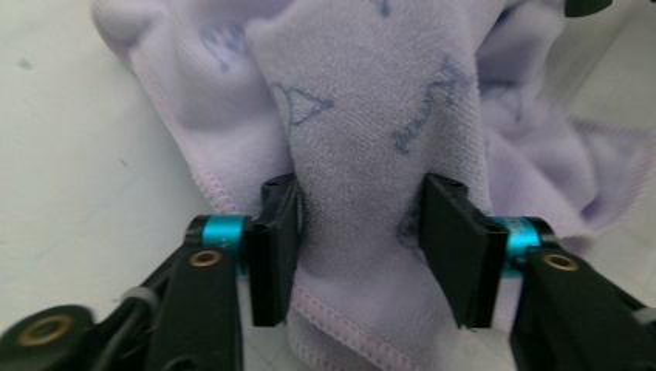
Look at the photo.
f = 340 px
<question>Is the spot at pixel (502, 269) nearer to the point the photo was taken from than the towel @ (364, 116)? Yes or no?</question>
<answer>yes</answer>
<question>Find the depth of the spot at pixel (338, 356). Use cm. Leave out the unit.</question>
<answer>10.9</answer>
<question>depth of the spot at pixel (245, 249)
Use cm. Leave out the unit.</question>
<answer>8.0</answer>
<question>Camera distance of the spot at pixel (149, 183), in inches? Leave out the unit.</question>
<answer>6.6</answer>
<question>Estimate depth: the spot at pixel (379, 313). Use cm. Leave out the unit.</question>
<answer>10.8</answer>
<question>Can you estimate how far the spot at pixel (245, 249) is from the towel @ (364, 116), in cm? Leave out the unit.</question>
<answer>5.4</answer>
